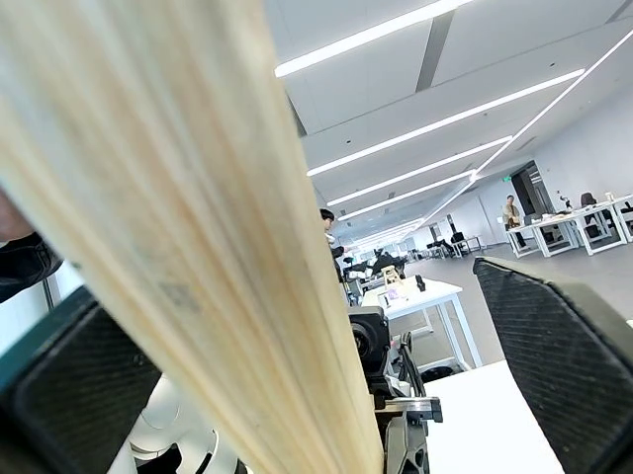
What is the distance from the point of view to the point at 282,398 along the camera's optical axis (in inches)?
2.50

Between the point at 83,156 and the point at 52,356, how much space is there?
0.101ft

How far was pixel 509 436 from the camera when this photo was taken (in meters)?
0.48

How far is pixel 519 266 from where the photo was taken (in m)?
0.08

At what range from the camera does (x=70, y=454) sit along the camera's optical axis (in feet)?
0.15

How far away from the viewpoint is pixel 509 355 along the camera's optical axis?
81 millimetres

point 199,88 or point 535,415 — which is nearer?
point 199,88

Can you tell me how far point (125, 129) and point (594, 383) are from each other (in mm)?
82

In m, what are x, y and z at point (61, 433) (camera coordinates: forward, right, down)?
(0.045, -0.041, 0.028)

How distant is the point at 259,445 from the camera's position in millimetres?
71

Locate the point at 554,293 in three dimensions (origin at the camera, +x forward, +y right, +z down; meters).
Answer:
(0.063, 0.047, 0.009)

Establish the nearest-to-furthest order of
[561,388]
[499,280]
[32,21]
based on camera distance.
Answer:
[32,21] → [561,388] → [499,280]

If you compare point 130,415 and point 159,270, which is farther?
point 130,415

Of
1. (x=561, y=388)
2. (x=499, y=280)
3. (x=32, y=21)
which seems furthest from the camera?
(x=499, y=280)

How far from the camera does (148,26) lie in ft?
0.10

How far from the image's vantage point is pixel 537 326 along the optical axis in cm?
6.8

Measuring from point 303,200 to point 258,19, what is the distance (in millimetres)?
23

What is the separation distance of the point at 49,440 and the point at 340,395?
52mm

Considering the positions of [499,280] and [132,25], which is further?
[499,280]

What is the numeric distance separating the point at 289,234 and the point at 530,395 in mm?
72

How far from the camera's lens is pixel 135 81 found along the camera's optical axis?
3.4cm

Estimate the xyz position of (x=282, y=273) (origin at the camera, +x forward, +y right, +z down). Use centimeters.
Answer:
(5.0, -0.8, 0.4)

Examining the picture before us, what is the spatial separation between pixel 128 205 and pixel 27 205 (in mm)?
12
